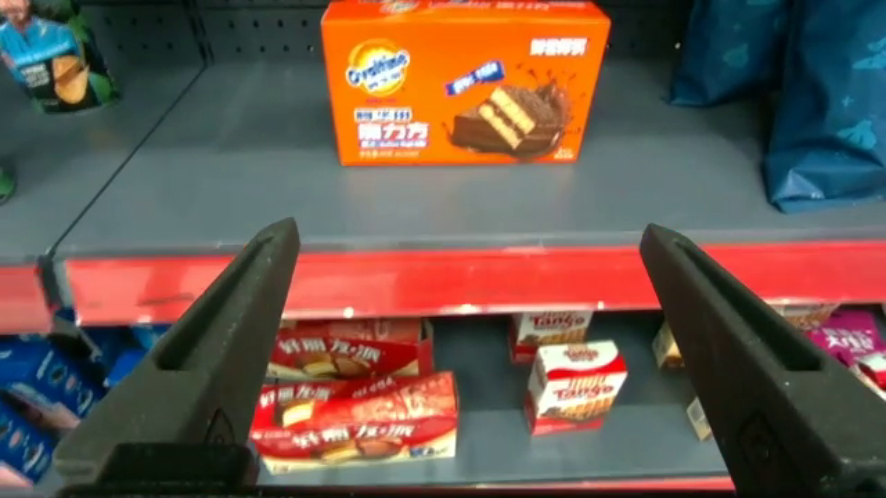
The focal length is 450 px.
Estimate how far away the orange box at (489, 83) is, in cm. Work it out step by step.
Actual span ~ 17.5 cm
Edges: (328, 83), (595, 83)
Span in the image = 595 - 328 = 267 px
Distance from the camera = focal length * actual span / span in the image = 450 * 17.5 / 267 = 29.5 cm
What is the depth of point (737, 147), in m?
0.355
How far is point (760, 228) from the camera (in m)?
0.283
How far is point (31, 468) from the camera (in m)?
0.552
